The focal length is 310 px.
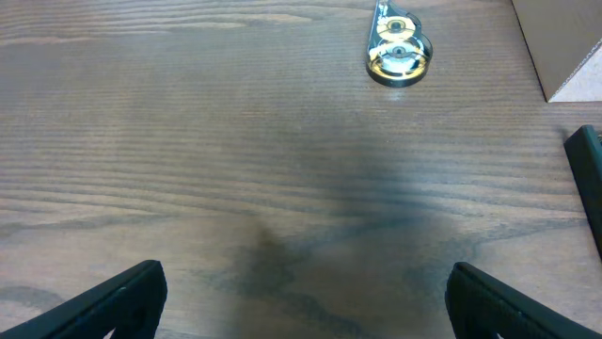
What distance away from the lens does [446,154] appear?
0.630 feet

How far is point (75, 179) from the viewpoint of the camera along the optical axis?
0.731 ft

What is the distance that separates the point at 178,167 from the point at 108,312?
0.154m

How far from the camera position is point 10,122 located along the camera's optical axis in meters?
0.260

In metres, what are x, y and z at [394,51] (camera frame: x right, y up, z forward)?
(0.066, 0.086, 0.221)

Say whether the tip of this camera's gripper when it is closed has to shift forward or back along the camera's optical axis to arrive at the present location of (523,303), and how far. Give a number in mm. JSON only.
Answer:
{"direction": "back", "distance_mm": 27}

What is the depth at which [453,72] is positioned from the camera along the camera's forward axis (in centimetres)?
22.1

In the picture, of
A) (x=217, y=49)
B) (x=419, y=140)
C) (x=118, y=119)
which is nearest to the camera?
(x=419, y=140)

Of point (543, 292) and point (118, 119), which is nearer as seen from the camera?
point (543, 292)

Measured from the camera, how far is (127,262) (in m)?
0.188

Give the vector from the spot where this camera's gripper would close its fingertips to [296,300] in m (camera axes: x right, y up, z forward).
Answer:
(-0.003, -0.037, 0.070)

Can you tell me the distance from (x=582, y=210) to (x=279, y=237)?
16.9 centimetres

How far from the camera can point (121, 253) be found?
191 mm

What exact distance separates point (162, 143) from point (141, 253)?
0.081 m

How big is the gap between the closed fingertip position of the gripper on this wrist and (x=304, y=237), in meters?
0.085

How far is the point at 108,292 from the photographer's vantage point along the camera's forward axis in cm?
7.2

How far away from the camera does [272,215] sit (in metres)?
0.189

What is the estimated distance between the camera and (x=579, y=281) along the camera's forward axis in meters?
0.151

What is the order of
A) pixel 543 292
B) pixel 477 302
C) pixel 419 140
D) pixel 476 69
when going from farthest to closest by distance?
pixel 476 69
pixel 419 140
pixel 543 292
pixel 477 302

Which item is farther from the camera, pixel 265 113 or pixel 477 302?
pixel 265 113

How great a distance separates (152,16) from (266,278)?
28.3 cm

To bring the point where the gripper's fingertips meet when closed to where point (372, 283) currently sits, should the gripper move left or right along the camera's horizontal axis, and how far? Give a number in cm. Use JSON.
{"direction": "right", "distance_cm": 3.8}

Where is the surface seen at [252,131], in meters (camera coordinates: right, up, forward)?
(-0.037, 0.028, 0.221)

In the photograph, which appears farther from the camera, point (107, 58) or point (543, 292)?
point (107, 58)

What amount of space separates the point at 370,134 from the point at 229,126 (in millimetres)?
102

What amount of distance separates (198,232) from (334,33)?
19.0 cm

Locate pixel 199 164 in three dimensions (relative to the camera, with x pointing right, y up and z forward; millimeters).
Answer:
(-73, 4, 214)
